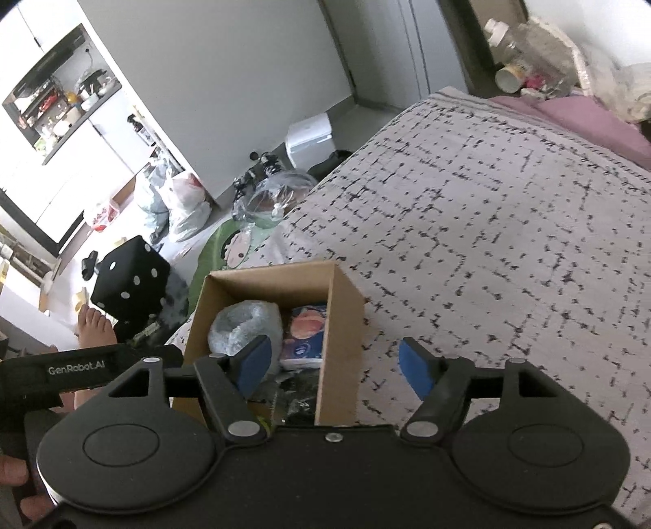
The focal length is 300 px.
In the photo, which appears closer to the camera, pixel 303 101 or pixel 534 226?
pixel 534 226

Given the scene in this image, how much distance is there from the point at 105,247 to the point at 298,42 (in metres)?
1.705

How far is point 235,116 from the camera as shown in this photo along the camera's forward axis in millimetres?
1125

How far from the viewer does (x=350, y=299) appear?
0.907 ft

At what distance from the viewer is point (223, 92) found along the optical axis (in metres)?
1.028

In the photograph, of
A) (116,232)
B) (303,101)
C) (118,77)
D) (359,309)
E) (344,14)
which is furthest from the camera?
(116,232)

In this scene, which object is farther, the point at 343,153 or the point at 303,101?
the point at 303,101

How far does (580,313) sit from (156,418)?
34.1 centimetres

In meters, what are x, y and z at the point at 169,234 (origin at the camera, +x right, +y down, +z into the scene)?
(-0.786, -0.165, 1.300)

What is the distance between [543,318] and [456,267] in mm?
113

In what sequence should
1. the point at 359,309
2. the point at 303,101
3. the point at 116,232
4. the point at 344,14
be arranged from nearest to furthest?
1. the point at 359,309
2. the point at 344,14
3. the point at 303,101
4. the point at 116,232

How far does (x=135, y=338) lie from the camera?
1.031m

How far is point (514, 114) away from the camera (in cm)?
40.1

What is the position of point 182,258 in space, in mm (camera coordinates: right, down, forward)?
(-672, -44, 1228)

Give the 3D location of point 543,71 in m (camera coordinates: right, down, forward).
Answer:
(0.467, -0.438, 0.446)

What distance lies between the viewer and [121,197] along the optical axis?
73.61 inches

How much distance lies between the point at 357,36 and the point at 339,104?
398 mm

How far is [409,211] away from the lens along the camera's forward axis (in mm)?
379

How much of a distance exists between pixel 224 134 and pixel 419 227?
109.3 centimetres

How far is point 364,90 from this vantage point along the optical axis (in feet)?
4.466

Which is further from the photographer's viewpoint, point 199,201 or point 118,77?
point 199,201

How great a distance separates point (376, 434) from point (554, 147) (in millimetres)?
473

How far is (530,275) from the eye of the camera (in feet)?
0.907
